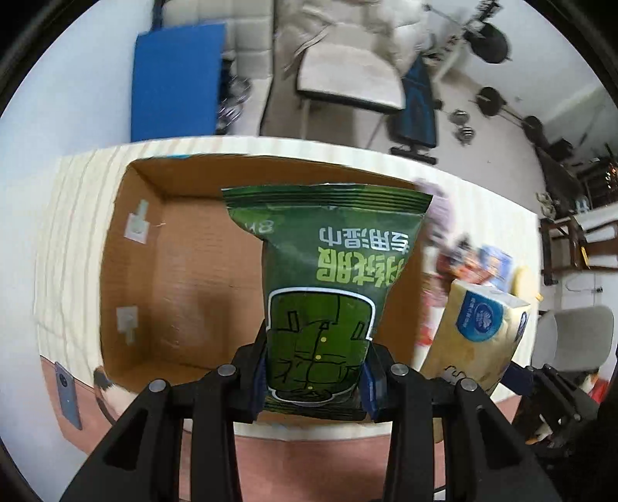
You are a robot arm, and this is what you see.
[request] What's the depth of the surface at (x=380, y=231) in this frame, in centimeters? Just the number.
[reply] 8.7
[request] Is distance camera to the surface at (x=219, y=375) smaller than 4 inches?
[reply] Yes
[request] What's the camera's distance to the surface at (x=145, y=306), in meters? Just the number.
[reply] 0.258
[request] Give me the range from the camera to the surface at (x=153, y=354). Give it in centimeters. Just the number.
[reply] 26.3
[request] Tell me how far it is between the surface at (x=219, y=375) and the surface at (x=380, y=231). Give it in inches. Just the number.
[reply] 3.3
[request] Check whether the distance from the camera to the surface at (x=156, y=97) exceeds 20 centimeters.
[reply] Yes
